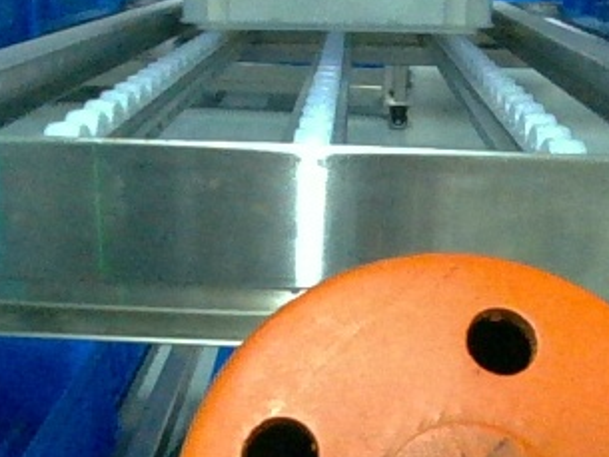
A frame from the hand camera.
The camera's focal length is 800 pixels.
The distance from the camera to pixel (478, 268) is 7.0 cm.
The distance separating pixel (492, 140) and pixel (458, 226) is roughly 27.3 cm.
Between pixel (170, 314) and pixel (588, 400), the one that lies farther from the camera is pixel (170, 314).
The distance from the camera to pixel (492, 140) comes out to 60.0 cm.
Of pixel (458, 226) and pixel (542, 352), the one sitting further away is pixel (458, 226).
Measured from the camera, pixel (546, 54) is 79.2 cm away.
